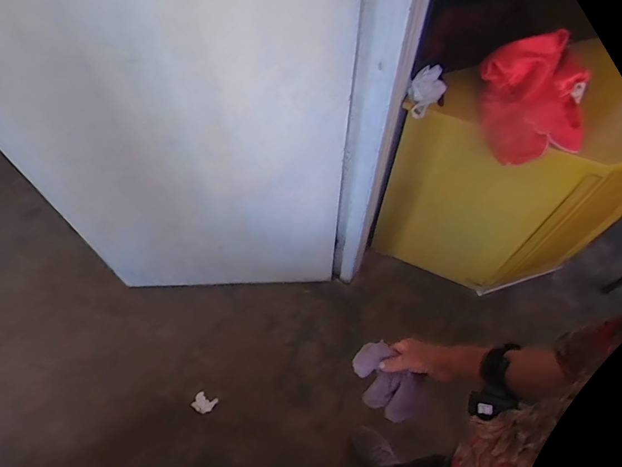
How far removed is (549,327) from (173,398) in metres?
1.469

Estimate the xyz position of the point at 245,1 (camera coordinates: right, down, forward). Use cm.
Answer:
(-10.6, -37.6, 62.1)

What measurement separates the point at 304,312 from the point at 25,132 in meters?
0.986

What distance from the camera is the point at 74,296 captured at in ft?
4.887

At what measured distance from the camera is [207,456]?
3.844 feet

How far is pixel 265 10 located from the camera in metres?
0.631

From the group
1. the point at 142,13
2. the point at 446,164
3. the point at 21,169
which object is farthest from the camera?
the point at 446,164

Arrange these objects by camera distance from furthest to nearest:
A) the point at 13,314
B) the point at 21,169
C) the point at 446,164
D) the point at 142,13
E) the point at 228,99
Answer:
the point at 13,314 → the point at 446,164 → the point at 21,169 → the point at 228,99 → the point at 142,13

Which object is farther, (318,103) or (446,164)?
(446,164)

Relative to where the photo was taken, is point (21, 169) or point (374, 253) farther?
point (374, 253)

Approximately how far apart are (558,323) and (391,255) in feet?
2.428

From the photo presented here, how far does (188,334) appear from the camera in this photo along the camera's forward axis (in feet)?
4.679

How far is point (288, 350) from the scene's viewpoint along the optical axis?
1.363 meters

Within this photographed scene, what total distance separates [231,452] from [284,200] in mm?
795

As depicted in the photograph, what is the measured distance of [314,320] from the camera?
141.4 centimetres

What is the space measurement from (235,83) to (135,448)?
3.616 ft

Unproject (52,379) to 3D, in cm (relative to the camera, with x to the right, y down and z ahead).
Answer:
(-89.5, 50.3, 132.2)

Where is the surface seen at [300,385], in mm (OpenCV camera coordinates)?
(-34, 518, 1306)

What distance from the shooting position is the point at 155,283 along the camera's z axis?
143.2 centimetres

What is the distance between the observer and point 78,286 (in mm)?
1507

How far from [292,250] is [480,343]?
0.918 meters

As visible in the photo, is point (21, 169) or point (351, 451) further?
point (351, 451)

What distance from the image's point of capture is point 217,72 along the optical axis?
733 millimetres
